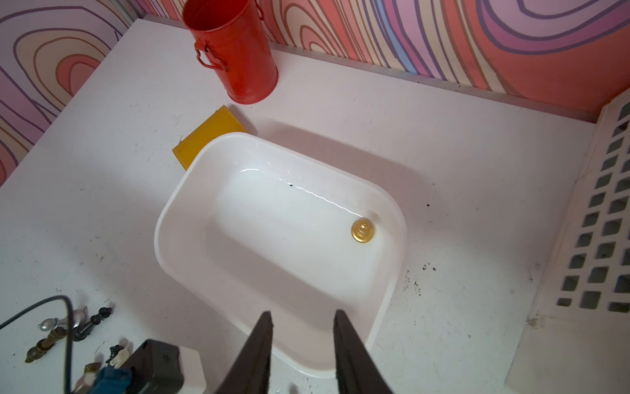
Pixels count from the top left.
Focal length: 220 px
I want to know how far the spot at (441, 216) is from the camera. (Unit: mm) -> 258 millimetres from the camera.
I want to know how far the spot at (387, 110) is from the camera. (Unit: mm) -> 318 millimetres from the camera.
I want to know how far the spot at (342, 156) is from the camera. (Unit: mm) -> 306 millimetres from the camera.
